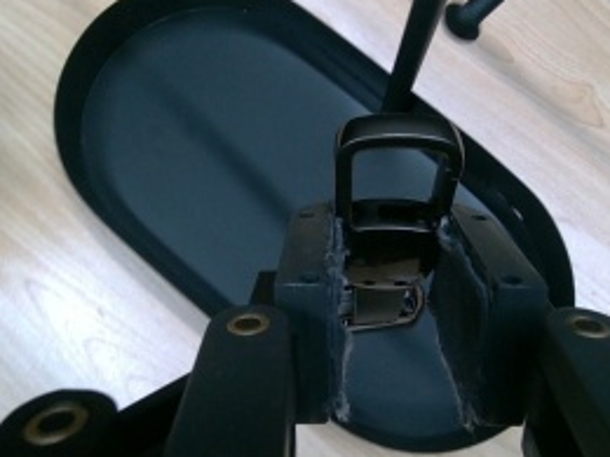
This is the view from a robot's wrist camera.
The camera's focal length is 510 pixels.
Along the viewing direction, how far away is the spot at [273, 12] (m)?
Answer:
0.295 meters.
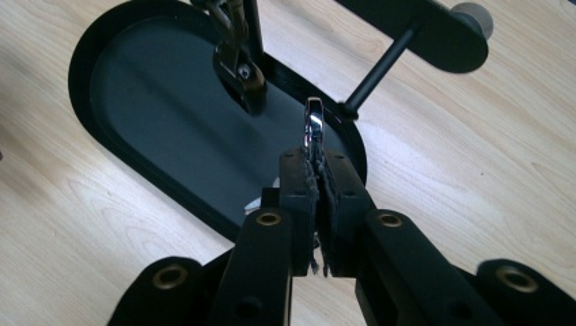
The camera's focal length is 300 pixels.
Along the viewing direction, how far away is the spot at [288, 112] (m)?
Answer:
0.290 meters.
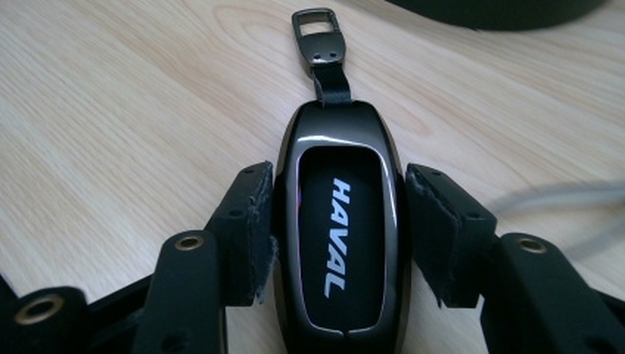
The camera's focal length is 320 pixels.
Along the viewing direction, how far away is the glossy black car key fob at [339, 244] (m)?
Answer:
0.083 meters.
